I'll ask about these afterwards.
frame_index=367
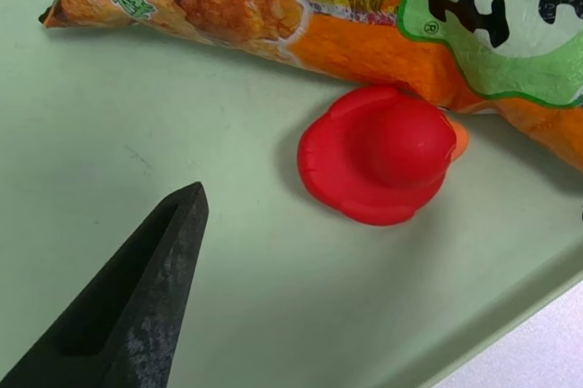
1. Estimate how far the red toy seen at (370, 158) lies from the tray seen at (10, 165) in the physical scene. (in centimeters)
13.2
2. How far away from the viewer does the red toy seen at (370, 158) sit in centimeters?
15.4
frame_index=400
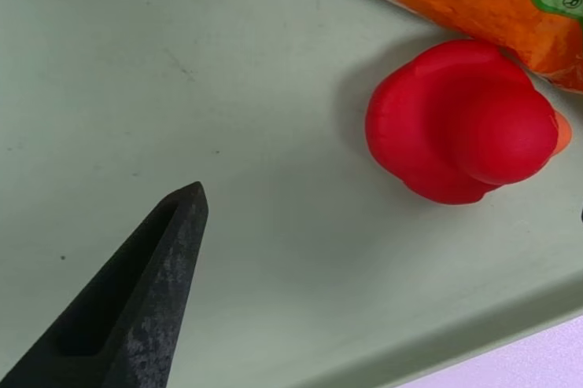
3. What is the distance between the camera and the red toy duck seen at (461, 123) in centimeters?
12.8
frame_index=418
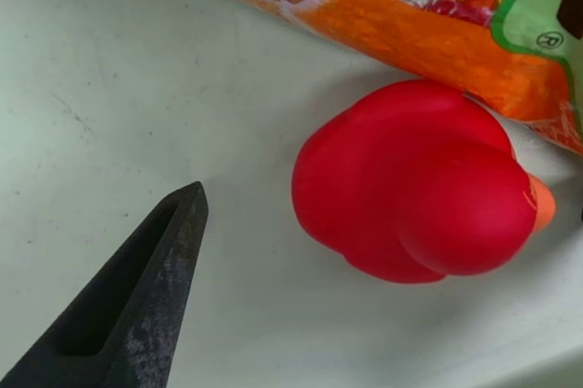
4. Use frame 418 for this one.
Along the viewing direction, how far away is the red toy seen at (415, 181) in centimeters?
9.6
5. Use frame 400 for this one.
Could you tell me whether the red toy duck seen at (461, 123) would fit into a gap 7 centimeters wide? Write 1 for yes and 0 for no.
1
